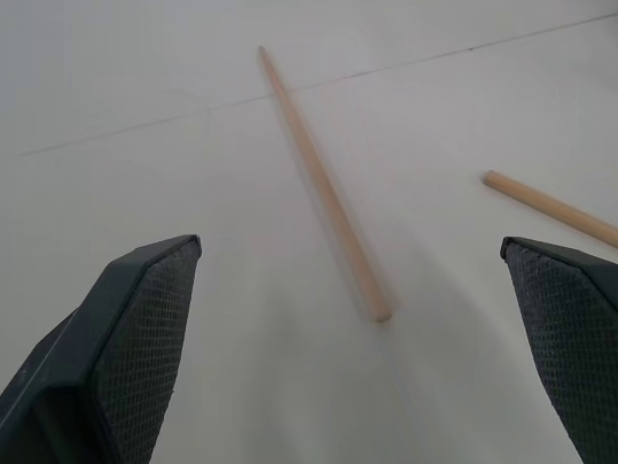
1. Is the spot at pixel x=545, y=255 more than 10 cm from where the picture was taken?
no
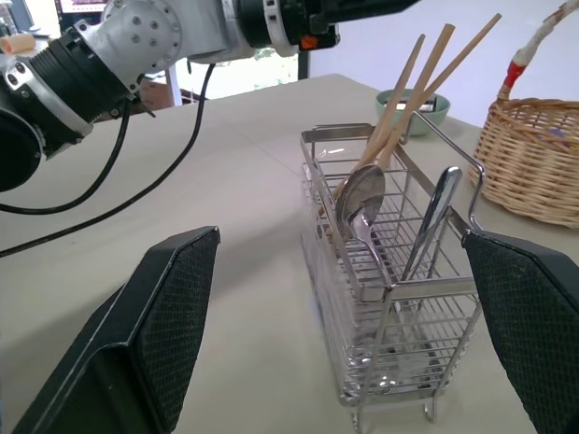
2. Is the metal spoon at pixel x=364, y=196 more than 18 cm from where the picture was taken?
yes
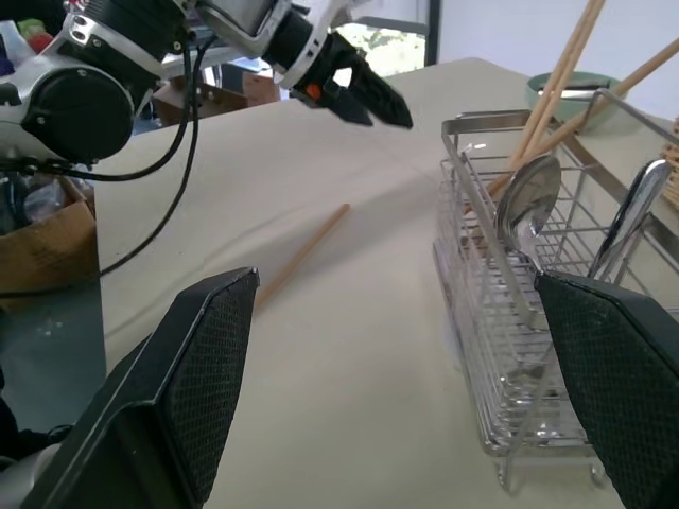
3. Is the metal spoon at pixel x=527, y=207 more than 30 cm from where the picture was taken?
no
